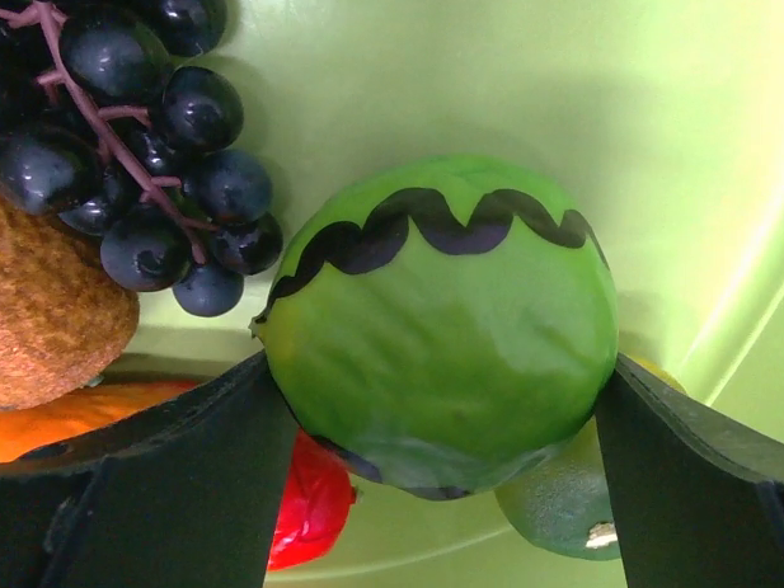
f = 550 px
A card covers exactly one half of the image, left or right. Which half must it be if the brown fuzzy fruit at (x=37, y=315) is showing? Answer in JSON. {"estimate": "right"}
If the red fruit at (x=317, y=495) were moved halfway toward the brown fuzzy fruit at (x=37, y=315), would it then be left of the brown fuzzy fruit at (x=37, y=315) in the camera's view? Answer in JSON. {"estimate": "no"}
